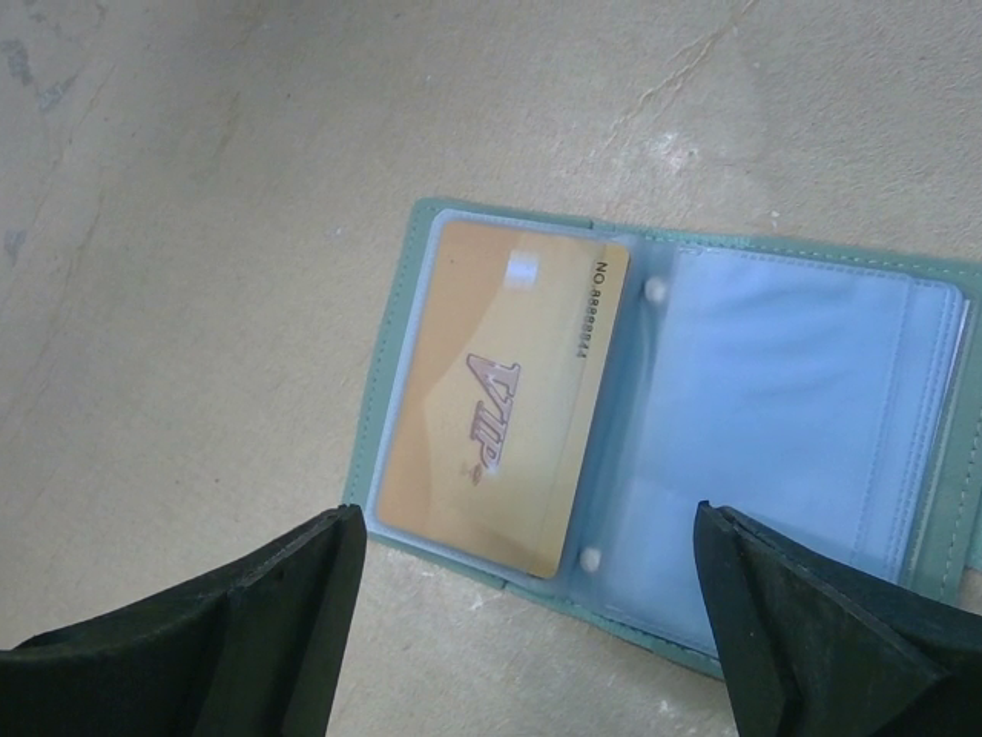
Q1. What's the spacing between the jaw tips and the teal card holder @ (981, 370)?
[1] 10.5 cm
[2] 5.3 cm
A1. [1]

